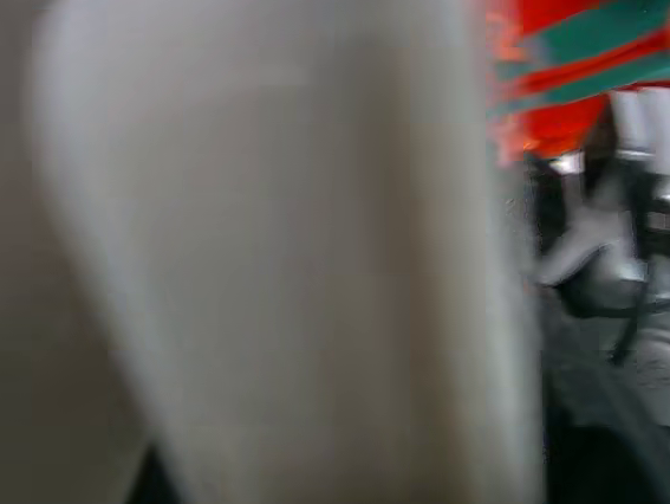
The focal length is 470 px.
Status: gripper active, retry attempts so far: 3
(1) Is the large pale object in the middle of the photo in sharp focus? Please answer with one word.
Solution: No
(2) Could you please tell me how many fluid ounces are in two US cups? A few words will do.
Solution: 16 US fluid ounces
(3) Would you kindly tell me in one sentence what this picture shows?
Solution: A very blurry, pale greyish object fills most of the close-up view, with a brightly coloured item and a jumble of dark and light things along the right side.
(4) How far off is the spot at pixel (339, 359) from whoever took this picture? No need to be exact.
Solution: I'd say 0.07 m.
(5) So how far away from us is the point at (286, 267) in this picture? No need to be exact.
Solution: Somewhere near 0.07 m.
(6) Work out how far the point at (286, 267) is from the spot at pixel (78, 136). No need to be exact.
Solution: Around 0.04 m, point to point.
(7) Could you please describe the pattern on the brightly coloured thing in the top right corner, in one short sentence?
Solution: It has red-orange and green bands.
(8) Estimate the distance from the camera to the spot at pixel (655, 180). No need to be exact.
Solution: It's about 0.18 m away.
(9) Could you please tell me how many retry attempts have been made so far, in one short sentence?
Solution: There have been 3 retry attempts so far.
